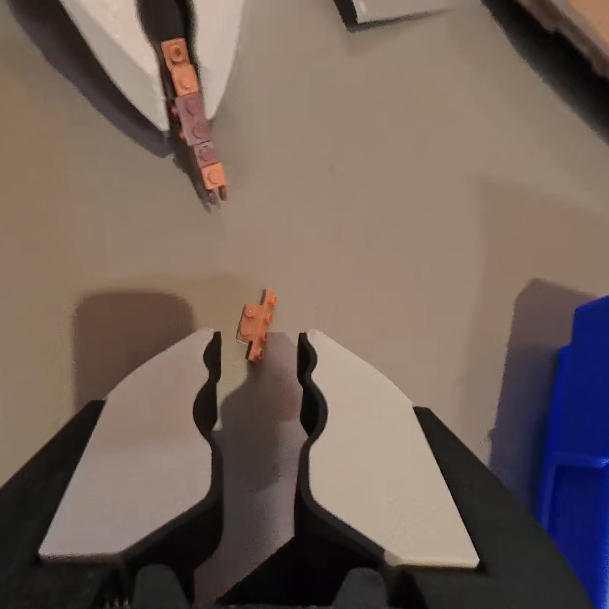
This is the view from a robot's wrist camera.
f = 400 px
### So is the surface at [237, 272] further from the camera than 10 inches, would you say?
no

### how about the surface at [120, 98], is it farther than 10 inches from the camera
no

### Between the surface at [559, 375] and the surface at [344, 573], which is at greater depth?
the surface at [559, 375]

